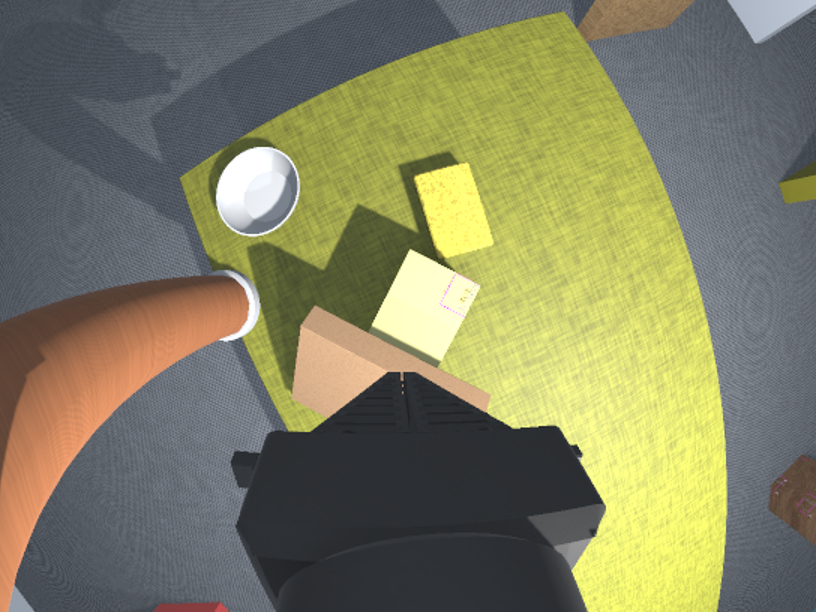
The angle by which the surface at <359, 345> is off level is 44 deg.
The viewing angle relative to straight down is 5 deg.
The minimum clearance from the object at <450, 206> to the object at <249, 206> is 0.128 m.
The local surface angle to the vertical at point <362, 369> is 46 deg.
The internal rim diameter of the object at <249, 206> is 0.104 m.
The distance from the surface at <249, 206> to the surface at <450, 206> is 0.247 m.
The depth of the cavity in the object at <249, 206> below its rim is 0.035 m.
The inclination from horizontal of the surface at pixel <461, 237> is 0 deg.
